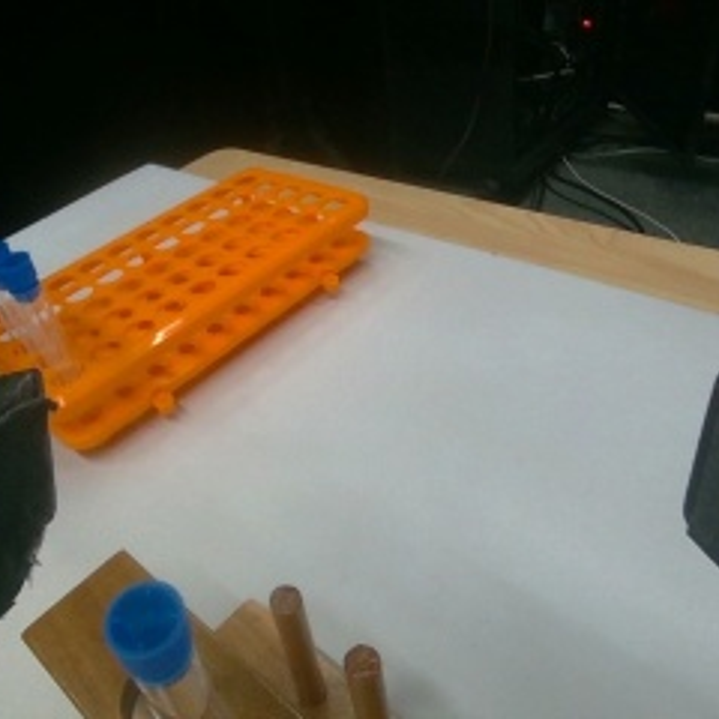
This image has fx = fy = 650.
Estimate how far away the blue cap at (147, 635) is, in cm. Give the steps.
Actual span ≈ 1.5 cm
Edge pixels: (113, 647), (187, 623)
Span in the image = √((187 − 113)² + (647 − 623)²) = 78 px
Depth = focal length × actual span / span in the image = 650 × 1.5 / 78 = 12.5 cm
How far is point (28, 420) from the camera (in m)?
0.08
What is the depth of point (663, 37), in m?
1.55
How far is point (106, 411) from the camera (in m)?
0.34
